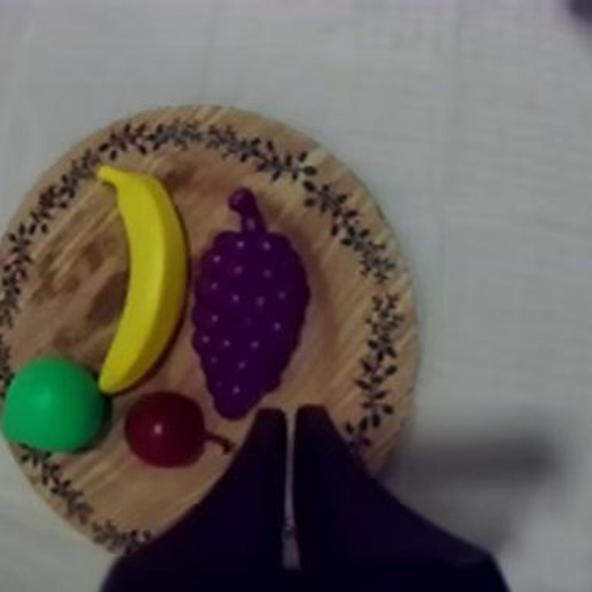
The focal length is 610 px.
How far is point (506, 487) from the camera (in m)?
0.357
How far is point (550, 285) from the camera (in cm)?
35.6
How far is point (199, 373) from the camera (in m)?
0.408
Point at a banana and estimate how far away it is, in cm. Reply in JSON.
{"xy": [147, 213], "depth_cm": 38.8}
